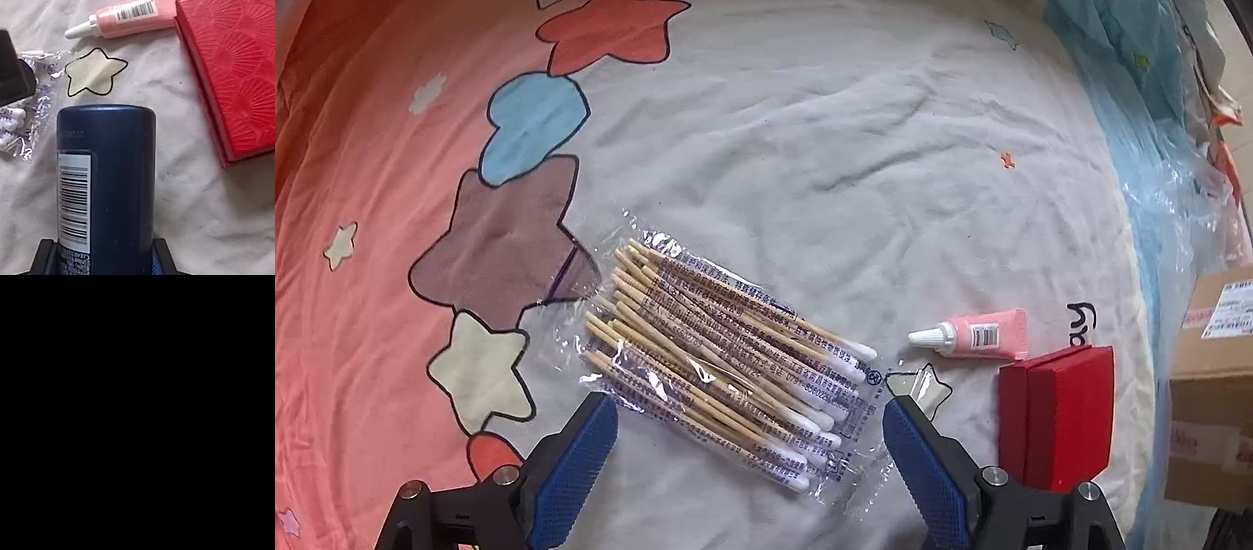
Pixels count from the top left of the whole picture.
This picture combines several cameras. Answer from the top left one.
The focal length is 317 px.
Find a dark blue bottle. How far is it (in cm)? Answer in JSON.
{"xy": [102, 209], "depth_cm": 9.6}
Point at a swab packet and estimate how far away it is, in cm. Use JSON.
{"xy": [17, 125], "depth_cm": 16.2}
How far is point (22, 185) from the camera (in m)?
0.172
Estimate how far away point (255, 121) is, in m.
0.102
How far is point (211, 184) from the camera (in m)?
0.137
